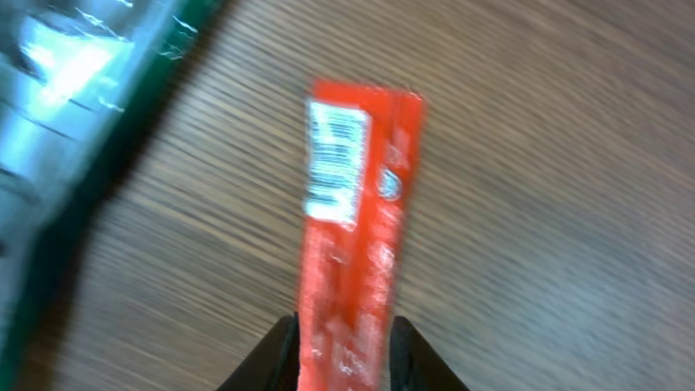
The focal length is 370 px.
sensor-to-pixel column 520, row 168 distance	117 millimetres
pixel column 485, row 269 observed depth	121 millimetres
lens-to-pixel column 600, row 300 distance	123 millimetres
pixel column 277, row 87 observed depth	113 millimetres
